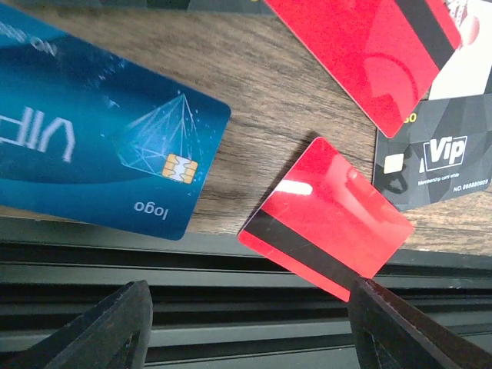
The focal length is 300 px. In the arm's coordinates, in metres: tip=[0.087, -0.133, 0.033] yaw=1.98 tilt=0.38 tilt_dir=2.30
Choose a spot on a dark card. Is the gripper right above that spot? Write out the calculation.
Dark card: at (436, 161)
Where the gripper would land: (221, 245)
Offset right in the image ~ 0.111 m
Offset up in the image ~ 0.027 m
Image right, in the arm's axes = (cos(yaw), sin(yaw)) = (cos(1.98), sin(1.98)) = (-0.398, 0.917)
Image up, in the arm's axes = (-sin(yaw), cos(yaw)) = (-0.917, -0.398)
Move = offset right * image right + offset up * image up = 0.111 * (-0.398, 0.917) + 0.027 * (-0.917, -0.398) = (-0.069, 0.091) m
Goal = tip + move = (0.087, -0.133) + (-0.069, 0.091) = (0.018, -0.042) m
Length of the move = sqrt((-0.069)**2 + 0.091**2) = 0.114 m
Lined up (within 0.02 m)? 0.114 >= 0.02, so no
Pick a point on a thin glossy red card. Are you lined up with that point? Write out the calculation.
Thin glossy red card: at (325, 224)
Where the gripper would land: (221, 245)
Offset right in the image ~ 0.048 m
Offset up in the image ~ 0.003 m
Image right, in the arm's axes = (cos(yaw), sin(yaw)) = (cos(1.98), sin(1.98)) = (-0.398, 0.917)
Image up, in the arm's axes = (-sin(yaw), cos(yaw)) = (-0.917, -0.398)
Move = offset right * image right + offset up * image up = 0.048 * (-0.398, 0.917) + 0.003 * (-0.917, -0.398) = (-0.022, 0.043) m
Goal = tip + move = (0.087, -0.133) + (-0.022, 0.043) = (0.065, -0.090) m
Length of the move = sqrt((-0.022)**2 + 0.043**2) = 0.048 m
Lined up (within 0.02 m)? 0.048 >= 0.02, so no
